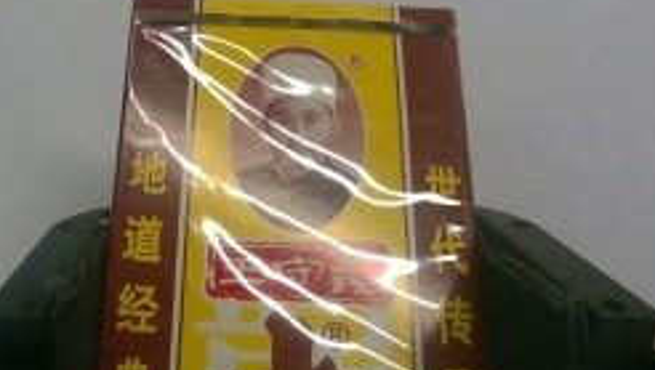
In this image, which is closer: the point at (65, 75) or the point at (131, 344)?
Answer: The point at (131, 344)
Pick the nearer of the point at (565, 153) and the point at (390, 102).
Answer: The point at (390, 102)
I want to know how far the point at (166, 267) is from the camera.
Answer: ~3.0 inches
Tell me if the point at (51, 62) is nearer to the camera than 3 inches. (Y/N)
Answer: N
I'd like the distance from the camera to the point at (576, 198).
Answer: ~7.3 inches
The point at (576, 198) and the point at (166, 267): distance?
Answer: ~5.7 inches
